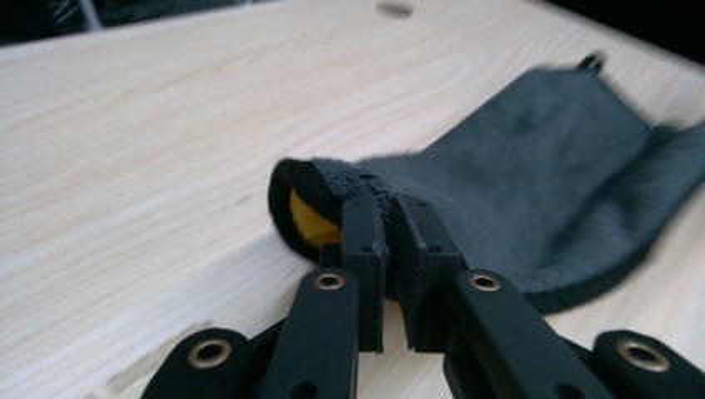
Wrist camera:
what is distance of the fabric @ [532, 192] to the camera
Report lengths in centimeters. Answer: 24.8 centimeters
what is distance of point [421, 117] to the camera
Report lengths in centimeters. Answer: 31.1 centimeters
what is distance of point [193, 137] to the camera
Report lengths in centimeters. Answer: 25.5 centimeters
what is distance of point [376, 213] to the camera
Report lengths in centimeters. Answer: 9.9 centimeters
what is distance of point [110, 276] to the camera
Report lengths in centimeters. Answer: 17.8 centimeters
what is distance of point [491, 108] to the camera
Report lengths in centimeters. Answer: 31.2 centimeters
